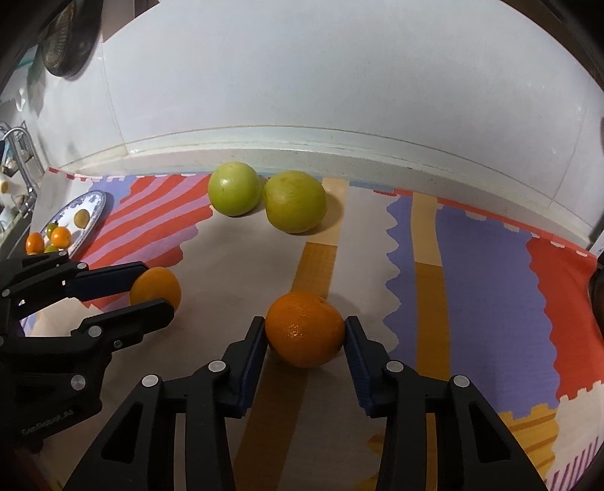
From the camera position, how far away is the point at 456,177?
176 mm

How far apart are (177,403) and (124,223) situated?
0.791ft

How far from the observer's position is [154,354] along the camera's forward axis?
121mm

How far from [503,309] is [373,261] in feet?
0.396

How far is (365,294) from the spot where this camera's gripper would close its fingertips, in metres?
0.047

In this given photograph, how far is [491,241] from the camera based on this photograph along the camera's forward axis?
17.1cm

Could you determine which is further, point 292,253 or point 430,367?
point 292,253

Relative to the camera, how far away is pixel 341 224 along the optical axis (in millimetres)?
192

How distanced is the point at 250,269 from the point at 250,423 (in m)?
0.105

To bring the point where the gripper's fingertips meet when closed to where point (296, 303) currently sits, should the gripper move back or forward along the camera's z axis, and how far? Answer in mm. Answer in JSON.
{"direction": "back", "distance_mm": 20}

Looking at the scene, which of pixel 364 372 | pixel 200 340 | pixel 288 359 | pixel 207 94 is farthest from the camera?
pixel 207 94

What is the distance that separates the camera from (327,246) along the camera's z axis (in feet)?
0.586

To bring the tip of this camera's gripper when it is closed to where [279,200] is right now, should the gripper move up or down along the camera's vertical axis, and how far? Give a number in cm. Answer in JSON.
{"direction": "up", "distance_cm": 7.8}

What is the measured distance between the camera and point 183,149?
0.226m

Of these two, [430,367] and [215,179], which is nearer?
[430,367]

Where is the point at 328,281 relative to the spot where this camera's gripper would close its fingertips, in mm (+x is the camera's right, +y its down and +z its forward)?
(14, -22, 29)

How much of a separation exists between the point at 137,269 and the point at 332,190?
17.2cm

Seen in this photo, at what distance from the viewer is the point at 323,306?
0.355 feet

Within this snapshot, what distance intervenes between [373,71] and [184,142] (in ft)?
0.732

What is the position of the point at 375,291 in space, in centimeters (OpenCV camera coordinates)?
(4.8, 2.1, 15.3)

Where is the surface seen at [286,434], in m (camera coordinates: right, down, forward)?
(-0.010, 0.090, 0.096)

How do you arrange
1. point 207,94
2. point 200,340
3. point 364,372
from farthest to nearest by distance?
point 207,94 > point 200,340 > point 364,372

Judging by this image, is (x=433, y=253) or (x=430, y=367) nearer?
(x=430, y=367)

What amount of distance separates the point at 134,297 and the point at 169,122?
0.226 metres

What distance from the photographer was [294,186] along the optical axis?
15.8 cm

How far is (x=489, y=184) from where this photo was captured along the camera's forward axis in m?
0.170

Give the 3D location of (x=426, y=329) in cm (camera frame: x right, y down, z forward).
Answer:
(7.8, 4.5, 13.2)
